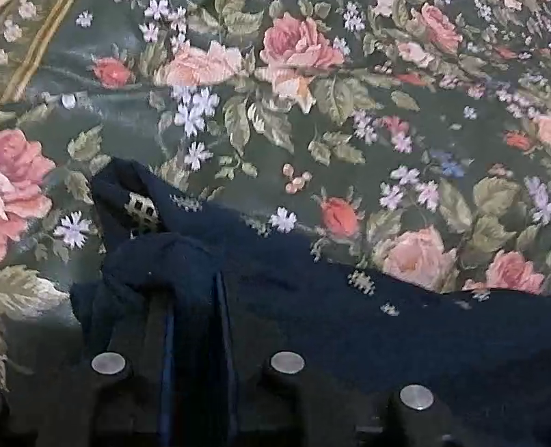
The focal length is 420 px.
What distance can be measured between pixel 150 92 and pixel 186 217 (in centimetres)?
8.2

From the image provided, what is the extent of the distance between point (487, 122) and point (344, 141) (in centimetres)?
12.2

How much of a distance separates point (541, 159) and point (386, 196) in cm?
12.9

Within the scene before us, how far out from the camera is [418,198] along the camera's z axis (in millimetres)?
197

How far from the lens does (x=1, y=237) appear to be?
5.49 inches

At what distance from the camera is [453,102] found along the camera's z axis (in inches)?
10.55

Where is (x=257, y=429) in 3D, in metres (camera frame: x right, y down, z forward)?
(-0.002, 0.036, 0.068)

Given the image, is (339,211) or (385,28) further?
(385,28)

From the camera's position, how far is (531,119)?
0.26 metres

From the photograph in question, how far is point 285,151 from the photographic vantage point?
20.1cm

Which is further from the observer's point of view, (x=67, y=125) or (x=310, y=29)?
(x=310, y=29)

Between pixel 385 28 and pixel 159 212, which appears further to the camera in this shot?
pixel 385 28

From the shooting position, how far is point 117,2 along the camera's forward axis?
0.699ft

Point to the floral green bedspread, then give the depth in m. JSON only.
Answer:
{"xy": [258, 24], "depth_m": 0.257}

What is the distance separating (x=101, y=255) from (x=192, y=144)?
0.219 ft

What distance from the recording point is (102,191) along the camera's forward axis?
0.14 meters

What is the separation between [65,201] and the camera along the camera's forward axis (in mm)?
155

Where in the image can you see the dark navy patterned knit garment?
(428, 338)

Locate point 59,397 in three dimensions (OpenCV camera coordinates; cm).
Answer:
(-3.7, 3.3, 6.4)
